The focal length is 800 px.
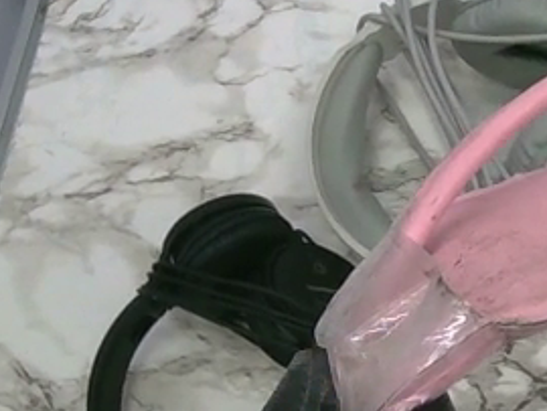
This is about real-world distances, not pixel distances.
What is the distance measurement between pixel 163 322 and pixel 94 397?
0.059 meters

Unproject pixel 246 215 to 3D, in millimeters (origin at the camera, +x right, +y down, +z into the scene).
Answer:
(-13, 6, 415)

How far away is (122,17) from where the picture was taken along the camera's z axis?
581mm

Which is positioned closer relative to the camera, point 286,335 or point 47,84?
point 286,335

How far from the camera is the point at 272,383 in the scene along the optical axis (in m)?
0.439

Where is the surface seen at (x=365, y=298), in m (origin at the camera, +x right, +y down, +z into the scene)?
(0.015, 0.015, 0.128)

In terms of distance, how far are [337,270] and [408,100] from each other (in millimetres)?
131

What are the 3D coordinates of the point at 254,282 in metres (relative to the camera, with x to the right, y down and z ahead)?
(-0.009, 0.039, 0.401)

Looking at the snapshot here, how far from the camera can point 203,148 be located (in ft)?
1.694

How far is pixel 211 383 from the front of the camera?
0.448 m

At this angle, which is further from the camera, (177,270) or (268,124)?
(268,124)

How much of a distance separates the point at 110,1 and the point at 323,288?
0.293 m

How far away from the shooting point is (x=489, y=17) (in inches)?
15.89

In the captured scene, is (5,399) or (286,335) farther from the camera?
(5,399)

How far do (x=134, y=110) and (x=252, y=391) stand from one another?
0.685ft

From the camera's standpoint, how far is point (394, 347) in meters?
0.117

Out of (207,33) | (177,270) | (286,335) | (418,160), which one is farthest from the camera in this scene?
(207,33)

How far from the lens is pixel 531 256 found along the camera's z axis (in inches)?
4.66

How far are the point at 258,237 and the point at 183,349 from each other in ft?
0.310

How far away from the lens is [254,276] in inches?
15.87

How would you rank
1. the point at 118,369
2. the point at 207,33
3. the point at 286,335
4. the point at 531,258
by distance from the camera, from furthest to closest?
the point at 207,33
the point at 118,369
the point at 286,335
the point at 531,258

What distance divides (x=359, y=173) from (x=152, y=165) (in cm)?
14.4

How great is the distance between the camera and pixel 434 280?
0.122 m
